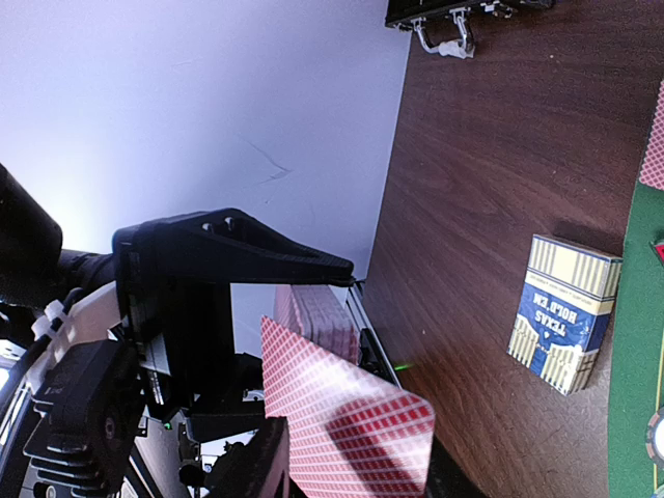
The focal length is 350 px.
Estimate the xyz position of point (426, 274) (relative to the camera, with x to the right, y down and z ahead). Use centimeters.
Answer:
(10.5, 3.2, 40.1)

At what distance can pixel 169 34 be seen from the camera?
40.8 centimetres

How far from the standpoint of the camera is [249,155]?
0.524 metres

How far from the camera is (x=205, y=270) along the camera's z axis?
0.132 metres

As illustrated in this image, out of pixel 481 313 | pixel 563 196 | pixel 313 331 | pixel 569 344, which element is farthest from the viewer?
pixel 481 313

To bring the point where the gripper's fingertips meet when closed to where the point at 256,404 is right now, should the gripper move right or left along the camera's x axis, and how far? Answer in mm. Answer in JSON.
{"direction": "left", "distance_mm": 40}

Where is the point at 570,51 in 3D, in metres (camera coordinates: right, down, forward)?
(0.167, -0.140, 0.187)

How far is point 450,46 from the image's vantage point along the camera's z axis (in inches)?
12.44

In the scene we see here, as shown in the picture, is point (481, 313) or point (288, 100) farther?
point (288, 100)

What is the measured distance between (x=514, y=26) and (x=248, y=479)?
0.347m

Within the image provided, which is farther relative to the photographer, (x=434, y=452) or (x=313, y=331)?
(x=313, y=331)

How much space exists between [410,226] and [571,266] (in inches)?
10.66

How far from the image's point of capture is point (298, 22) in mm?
438

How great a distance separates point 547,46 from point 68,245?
0.747 meters

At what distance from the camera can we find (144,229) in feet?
0.424

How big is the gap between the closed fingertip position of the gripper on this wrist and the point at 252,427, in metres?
0.077

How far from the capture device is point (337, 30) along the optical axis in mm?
452

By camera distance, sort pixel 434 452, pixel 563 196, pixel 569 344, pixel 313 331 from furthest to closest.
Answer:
pixel 563 196, pixel 569 344, pixel 313 331, pixel 434 452

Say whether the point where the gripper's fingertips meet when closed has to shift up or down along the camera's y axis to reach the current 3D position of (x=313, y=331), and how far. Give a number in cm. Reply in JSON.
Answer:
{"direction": "up", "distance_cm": 2.9}

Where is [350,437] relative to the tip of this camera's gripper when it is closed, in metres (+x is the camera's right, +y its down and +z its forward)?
(0.002, -0.007, -0.014)

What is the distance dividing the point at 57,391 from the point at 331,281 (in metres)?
0.108

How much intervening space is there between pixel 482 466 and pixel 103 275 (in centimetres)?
34.0

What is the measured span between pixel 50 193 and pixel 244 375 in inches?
22.20

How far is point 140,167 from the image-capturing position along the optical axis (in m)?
0.496

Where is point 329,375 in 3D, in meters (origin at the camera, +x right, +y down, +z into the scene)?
(-0.002, 0.033, 0.087)

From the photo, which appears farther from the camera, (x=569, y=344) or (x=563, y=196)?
(x=563, y=196)

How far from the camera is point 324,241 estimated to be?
0.615 metres
